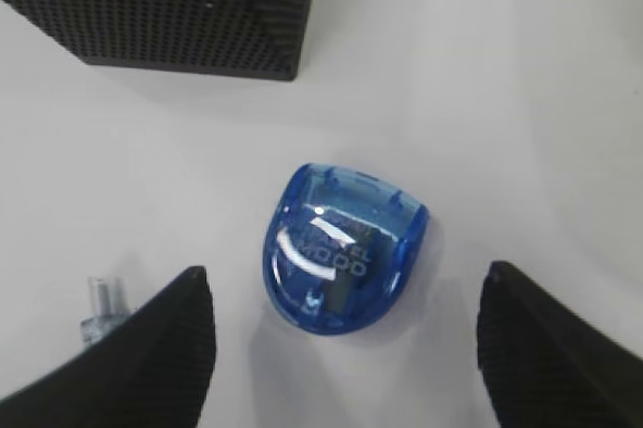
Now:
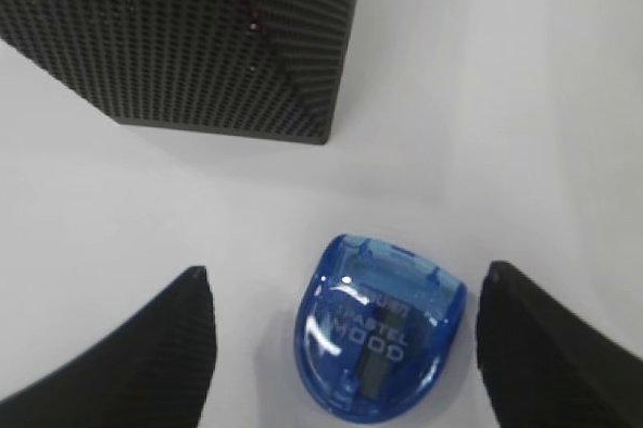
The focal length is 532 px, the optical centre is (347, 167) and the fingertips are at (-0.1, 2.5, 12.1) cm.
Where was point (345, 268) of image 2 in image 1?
[312, 195]
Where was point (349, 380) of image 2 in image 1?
[315, 297]
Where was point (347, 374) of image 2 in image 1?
[313, 291]
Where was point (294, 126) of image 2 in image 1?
[263, 63]
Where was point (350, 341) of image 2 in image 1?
[315, 260]
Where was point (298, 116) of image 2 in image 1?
[265, 51]
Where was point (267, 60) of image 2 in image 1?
out of view
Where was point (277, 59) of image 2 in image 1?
out of view
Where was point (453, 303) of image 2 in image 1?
[414, 223]
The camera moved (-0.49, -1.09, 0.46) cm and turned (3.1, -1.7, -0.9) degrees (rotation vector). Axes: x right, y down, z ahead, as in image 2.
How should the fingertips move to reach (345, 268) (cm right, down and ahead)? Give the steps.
Match in image 1: (312, 195)
Lens distortion: small
With the camera's turn undone = (312, 195) rotated by (-3.1, 1.7, 0.9) degrees = (327, 223)
Parallax in y = 223 − 268 = -45 px
Pixels from centre = 223 − 167 = 56 px
Depth = (focal length × move down − pixels from centre × move ahead) / parallax = (532 × (-1.09) − 56 × 0.46) / (-45) = (-579.88 − 25.76) / (-45) = -605.64 / (-45) = 13.5 cm
Right of the camera = (x − centre x) × depth / focal length = (345 − 347) × 13.5 / 532 = -0.1 cm
Down from the camera = (y − centre y) × depth / focal length = (268 − 167) × 13.5 / 532 = 2.6 cm
Offset = (right, down, depth) − fingertips = (-0.1, 2.6, 13.5) − (-0.1, 2.5, 12.1) = (0.0, 0.1, 1.4) cm
Would the fingertips close on that exact spot? maybe
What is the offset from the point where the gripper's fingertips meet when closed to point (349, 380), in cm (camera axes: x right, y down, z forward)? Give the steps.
Match in image 1: (315, 297)
Lens distortion: small
With the camera's turn undone = (315, 297) rotated by (-3.1, 1.7, 0.9) degrees = (328, 327)
Parallax in y = 327 − 380 = -53 px
Pixels from centre = 327 − 167 = 160 px
Depth = (focal length × move down − pixels from centre × move ahead) / parallax = (532 × (-1.09) − 160 × 0.46) / (-53) = (-579.88 − 73.6) / (-53) = -653.48 / (-53) = 12.3 cm
Right of the camera = (x − centre x) × depth / focal length = (349 − 347) × 12.3 / 532 = 0.0 cm
Down from the camera = (y − centre y) × depth / focal length = (380 − 167) × 12.3 / 532 = 4.9 cm
Offset = (right, down, depth) − fingertips = (0.0, 4.9, 12.3) − (-0.1, 2.5, 12.1) = (0.1, 2.4, 0.2) cm
Would the fingertips close on that exact spot? no
